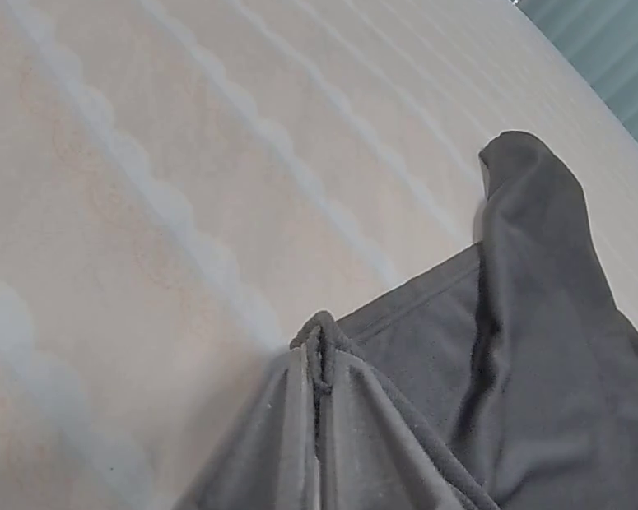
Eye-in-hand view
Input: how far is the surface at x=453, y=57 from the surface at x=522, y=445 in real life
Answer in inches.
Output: 16.2 inches or so.
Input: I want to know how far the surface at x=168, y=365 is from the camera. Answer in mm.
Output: I'd estimate 146 millimeters.
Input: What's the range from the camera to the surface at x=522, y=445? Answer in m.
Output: 0.207 meters, roughly.
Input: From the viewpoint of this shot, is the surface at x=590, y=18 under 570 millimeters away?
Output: no
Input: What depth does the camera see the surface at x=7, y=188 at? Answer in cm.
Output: Estimated at 13.3 centimeters.
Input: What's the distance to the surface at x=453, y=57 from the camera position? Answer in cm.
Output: Roughly 45.1 centimeters from the viewpoint.
